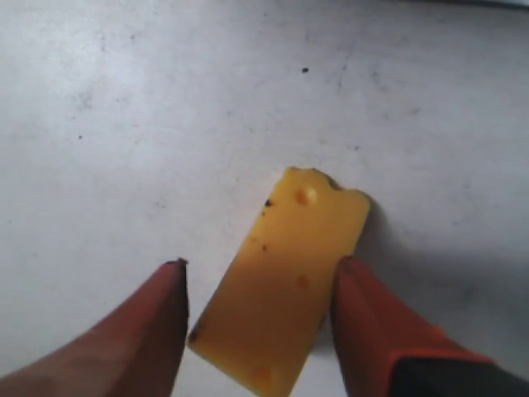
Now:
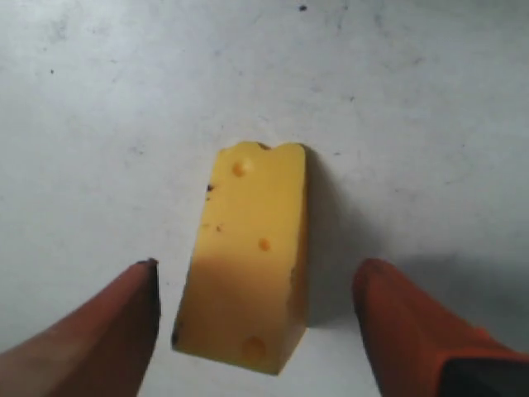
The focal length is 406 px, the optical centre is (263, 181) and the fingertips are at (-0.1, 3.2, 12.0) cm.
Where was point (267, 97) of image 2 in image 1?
[277, 149]
